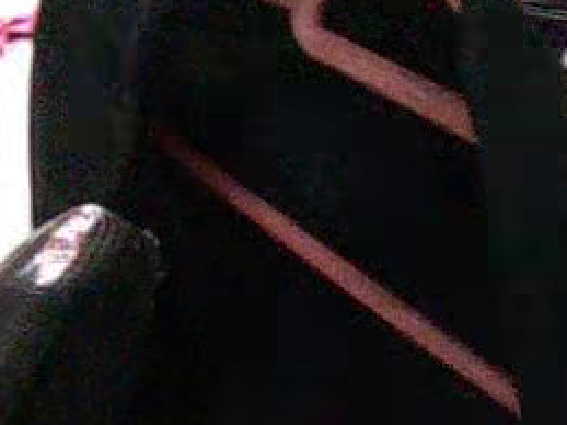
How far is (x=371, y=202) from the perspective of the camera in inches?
9.52

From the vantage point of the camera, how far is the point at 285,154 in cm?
25.3

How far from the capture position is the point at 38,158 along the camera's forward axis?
0.32 m

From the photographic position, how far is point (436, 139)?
0.22m

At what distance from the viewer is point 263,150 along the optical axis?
0.841ft

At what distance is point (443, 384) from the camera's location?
0.24 m

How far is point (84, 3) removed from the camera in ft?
0.92

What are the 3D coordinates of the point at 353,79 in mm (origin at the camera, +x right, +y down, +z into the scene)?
(19, -34, 231)

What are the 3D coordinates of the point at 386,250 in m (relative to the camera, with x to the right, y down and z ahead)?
(0.029, 0.011, 0.243)

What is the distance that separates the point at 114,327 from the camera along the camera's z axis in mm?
86

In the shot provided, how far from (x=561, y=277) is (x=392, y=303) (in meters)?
0.08

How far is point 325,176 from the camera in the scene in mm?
248

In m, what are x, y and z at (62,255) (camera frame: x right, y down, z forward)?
(-0.021, 0.004, 0.086)
